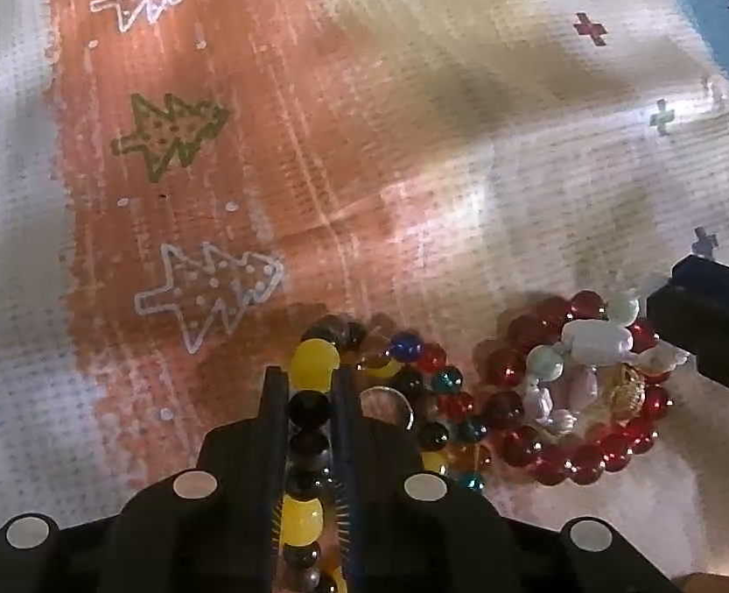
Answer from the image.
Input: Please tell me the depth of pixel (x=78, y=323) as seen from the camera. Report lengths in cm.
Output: The depth is 13.7 centimeters.
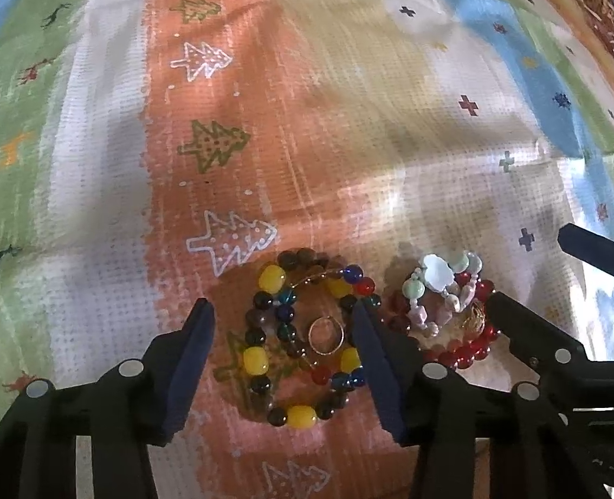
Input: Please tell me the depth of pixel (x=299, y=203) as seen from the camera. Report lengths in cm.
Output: The depth is 16.9 centimeters.
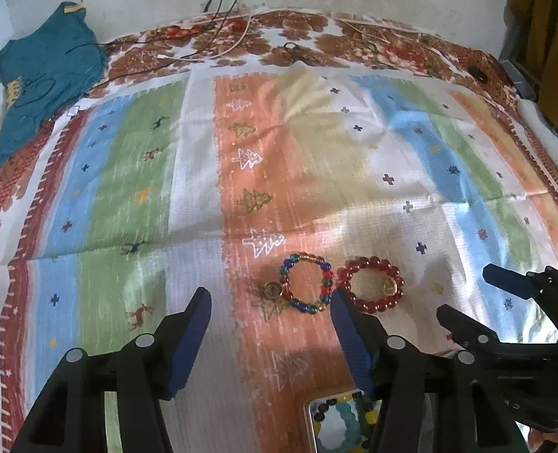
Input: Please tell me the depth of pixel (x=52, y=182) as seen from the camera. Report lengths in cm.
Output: The depth is 30.6 centimeters.
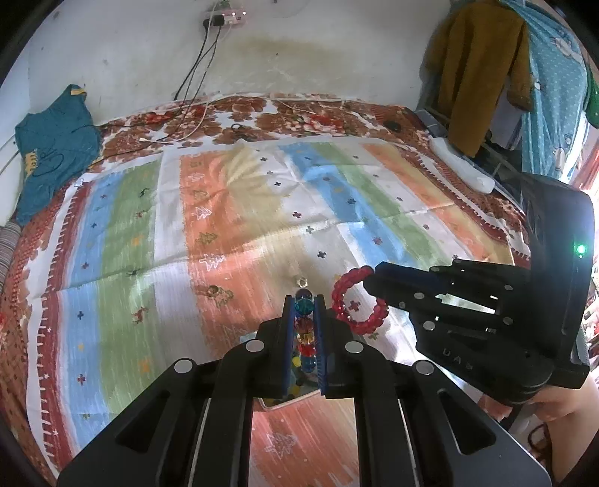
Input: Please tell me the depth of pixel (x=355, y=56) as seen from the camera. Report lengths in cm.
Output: The depth is 80.5 centimeters.
